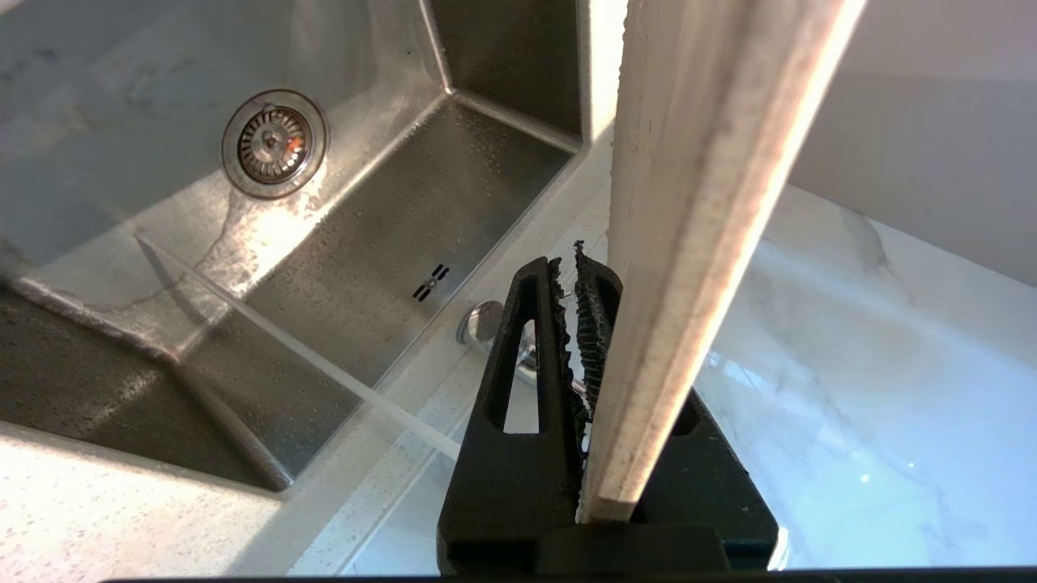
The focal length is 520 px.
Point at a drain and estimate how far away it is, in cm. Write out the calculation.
Pixel: (275, 134)
Opposite edges: (274, 91), (274, 197)
Size in the image = 197 - 91 = 106 px
Physical size ≈ 11.1 cm
Distance = focal length × physical size / size in the image = 520 × 11.1 / 106 = 54.5 cm
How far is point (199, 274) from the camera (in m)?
0.53
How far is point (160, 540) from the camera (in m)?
0.36
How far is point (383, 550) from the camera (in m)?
0.55
